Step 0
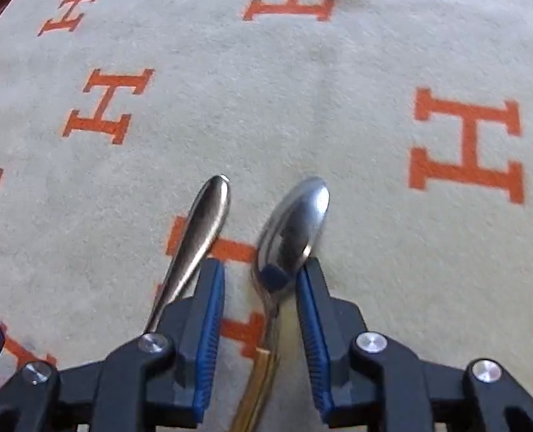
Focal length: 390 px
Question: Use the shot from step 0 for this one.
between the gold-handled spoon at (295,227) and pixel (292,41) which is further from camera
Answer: pixel (292,41)

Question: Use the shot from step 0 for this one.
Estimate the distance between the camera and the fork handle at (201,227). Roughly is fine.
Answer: 14 centimeters

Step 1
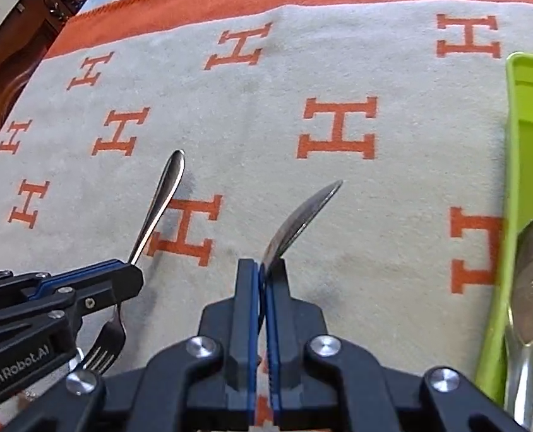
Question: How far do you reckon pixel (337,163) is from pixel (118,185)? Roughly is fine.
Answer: 16 centimeters

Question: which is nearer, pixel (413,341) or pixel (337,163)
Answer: pixel (413,341)

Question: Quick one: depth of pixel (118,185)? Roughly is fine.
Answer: 27 centimeters

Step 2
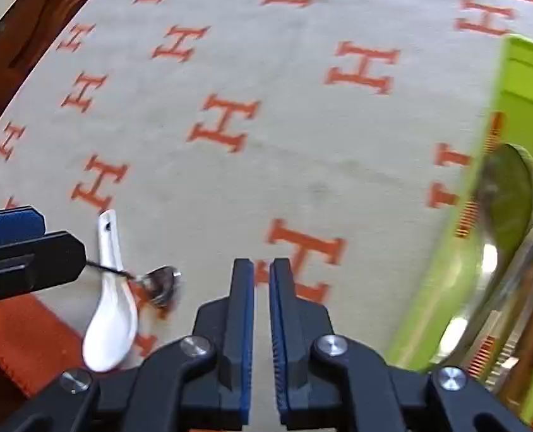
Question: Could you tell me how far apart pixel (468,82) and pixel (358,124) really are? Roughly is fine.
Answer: 9 centimeters

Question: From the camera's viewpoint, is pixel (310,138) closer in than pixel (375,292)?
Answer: no

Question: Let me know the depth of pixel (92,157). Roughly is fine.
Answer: 30 centimeters

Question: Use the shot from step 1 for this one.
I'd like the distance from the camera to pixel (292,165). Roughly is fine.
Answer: 22 centimeters

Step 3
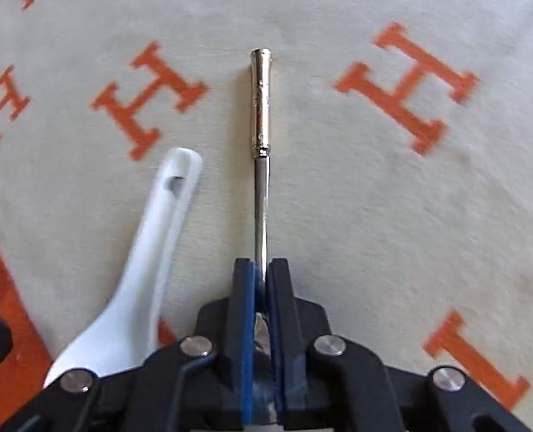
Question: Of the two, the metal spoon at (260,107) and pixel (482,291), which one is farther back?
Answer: the metal spoon at (260,107)

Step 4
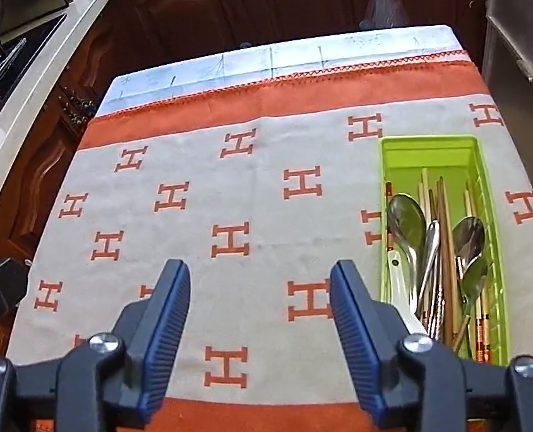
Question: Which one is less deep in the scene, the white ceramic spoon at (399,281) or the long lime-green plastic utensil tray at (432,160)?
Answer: the white ceramic spoon

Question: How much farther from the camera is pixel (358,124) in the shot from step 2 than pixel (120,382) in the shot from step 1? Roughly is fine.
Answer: 17 centimeters

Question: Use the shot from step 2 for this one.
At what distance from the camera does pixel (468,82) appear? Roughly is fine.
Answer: 23 centimeters

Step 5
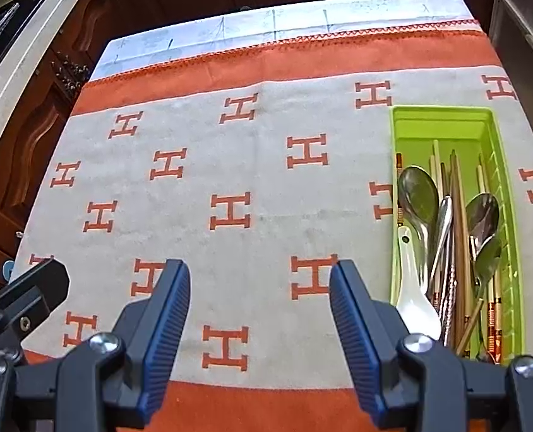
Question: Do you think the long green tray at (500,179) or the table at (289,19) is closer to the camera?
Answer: the long green tray

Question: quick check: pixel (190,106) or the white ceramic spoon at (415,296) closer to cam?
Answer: the white ceramic spoon at (415,296)

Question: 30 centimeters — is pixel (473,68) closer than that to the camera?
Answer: no

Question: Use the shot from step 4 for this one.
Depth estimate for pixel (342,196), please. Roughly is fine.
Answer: 44 centimeters

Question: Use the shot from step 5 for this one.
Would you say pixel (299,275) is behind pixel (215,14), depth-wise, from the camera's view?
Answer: no

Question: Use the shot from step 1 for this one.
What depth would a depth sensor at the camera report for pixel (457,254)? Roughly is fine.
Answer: 17 centimeters

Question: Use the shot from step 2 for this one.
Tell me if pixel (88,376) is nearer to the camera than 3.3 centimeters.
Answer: no

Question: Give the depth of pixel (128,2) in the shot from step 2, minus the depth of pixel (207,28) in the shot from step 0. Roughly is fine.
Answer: 20 centimeters

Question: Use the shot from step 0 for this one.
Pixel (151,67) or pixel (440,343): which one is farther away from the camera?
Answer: pixel (151,67)

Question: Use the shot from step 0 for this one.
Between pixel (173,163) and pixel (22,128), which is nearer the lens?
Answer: pixel (173,163)

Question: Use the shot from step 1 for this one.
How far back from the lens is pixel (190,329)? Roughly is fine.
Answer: 20 centimeters

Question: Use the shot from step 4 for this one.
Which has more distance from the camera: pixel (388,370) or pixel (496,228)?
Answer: pixel (496,228)

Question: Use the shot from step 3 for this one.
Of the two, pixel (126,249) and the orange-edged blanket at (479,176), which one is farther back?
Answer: pixel (126,249)

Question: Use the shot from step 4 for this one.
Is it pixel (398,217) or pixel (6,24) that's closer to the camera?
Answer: pixel (398,217)

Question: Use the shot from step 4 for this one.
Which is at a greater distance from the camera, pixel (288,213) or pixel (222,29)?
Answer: pixel (222,29)

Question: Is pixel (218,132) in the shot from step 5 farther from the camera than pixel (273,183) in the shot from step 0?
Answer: yes

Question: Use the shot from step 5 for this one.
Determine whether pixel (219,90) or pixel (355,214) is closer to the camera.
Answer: pixel (355,214)

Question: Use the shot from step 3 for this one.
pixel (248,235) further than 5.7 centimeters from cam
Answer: yes

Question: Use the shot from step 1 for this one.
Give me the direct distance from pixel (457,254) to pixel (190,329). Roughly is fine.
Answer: 14 centimeters

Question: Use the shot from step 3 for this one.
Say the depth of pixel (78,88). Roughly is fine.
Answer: 17 centimeters

